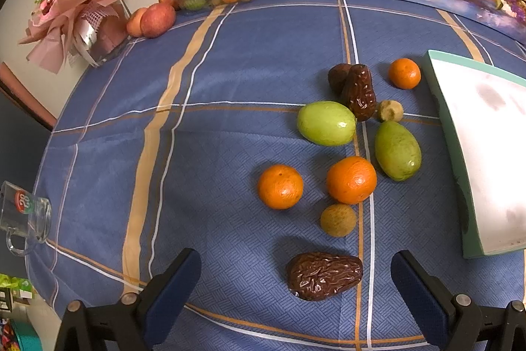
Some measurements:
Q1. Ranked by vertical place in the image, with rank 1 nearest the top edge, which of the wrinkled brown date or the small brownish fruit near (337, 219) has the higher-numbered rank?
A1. the wrinkled brown date

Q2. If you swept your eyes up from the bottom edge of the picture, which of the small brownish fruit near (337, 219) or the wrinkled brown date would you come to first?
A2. the wrinkled brown date

